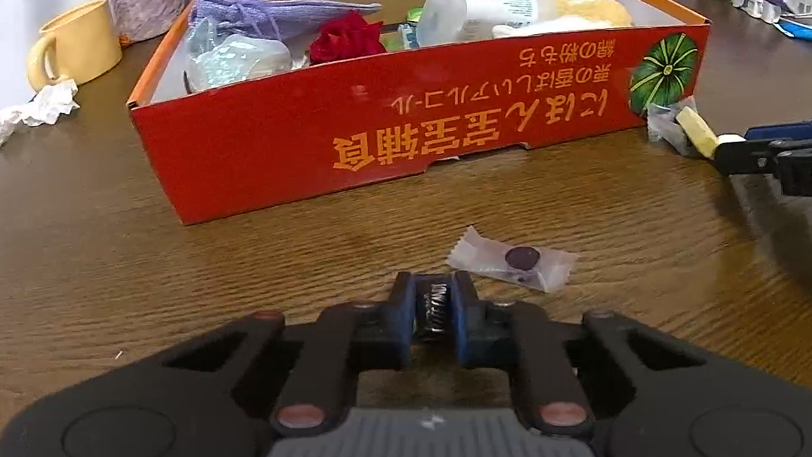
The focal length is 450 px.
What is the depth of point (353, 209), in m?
0.216
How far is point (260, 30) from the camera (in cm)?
26.6
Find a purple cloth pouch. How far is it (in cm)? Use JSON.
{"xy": [269, 9], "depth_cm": 26.4}
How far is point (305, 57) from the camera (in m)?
0.299
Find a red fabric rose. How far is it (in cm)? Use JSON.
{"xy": [347, 45], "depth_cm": 28.2}
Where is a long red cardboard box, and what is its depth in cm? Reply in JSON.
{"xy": [413, 139], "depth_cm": 21.8}
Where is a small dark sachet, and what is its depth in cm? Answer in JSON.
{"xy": [435, 304], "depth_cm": 13.4}
